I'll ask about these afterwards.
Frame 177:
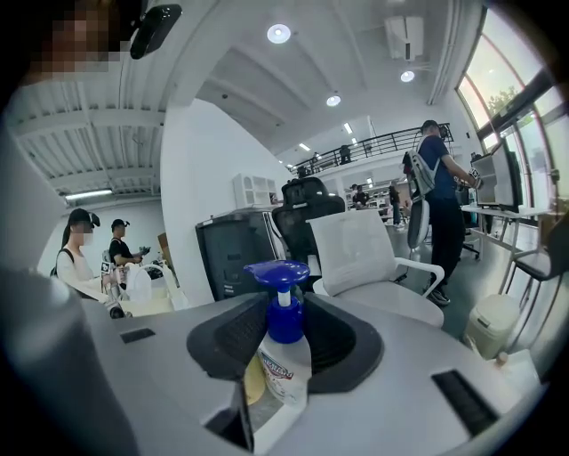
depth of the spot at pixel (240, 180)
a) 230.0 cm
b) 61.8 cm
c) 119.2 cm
a) 230.0 cm
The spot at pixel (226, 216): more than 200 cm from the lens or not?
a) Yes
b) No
b) No
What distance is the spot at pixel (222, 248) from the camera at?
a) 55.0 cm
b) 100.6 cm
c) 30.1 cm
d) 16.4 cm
b) 100.6 cm
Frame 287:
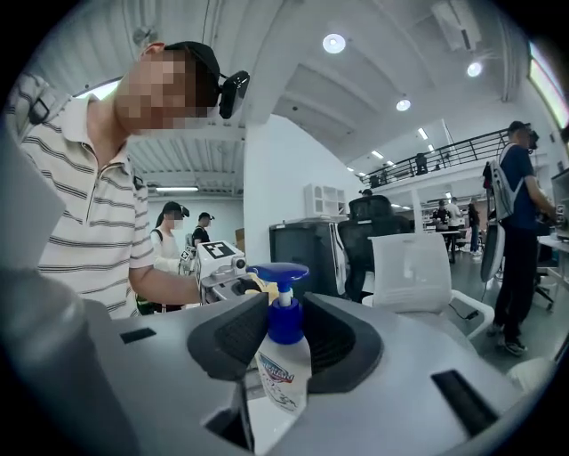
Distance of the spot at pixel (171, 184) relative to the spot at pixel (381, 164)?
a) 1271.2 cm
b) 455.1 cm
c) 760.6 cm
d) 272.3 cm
c) 760.6 cm
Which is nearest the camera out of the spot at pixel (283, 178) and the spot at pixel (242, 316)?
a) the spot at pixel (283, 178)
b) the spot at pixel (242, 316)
b) the spot at pixel (242, 316)
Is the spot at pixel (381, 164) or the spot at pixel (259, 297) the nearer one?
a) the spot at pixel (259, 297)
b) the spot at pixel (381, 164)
a) the spot at pixel (259, 297)
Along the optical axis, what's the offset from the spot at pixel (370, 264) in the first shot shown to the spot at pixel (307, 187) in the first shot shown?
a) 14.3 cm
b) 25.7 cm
a) 14.3 cm
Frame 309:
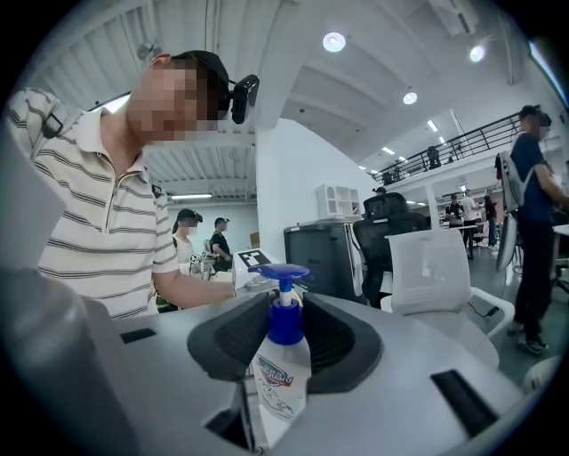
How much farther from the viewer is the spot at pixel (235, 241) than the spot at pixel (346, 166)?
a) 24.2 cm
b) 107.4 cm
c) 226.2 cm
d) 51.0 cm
b) 107.4 cm
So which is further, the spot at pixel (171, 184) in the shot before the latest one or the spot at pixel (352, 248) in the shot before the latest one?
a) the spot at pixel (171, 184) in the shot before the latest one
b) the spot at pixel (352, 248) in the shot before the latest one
a) the spot at pixel (171, 184) in the shot before the latest one
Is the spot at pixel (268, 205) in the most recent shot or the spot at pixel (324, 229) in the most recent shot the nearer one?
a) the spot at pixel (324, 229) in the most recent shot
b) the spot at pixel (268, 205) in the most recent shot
a) the spot at pixel (324, 229) in the most recent shot
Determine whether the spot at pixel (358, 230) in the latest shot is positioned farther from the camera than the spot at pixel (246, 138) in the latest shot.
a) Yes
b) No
b) No
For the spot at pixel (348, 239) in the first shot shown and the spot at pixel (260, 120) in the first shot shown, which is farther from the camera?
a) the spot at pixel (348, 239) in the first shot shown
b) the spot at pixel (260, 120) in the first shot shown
b) the spot at pixel (260, 120) in the first shot shown
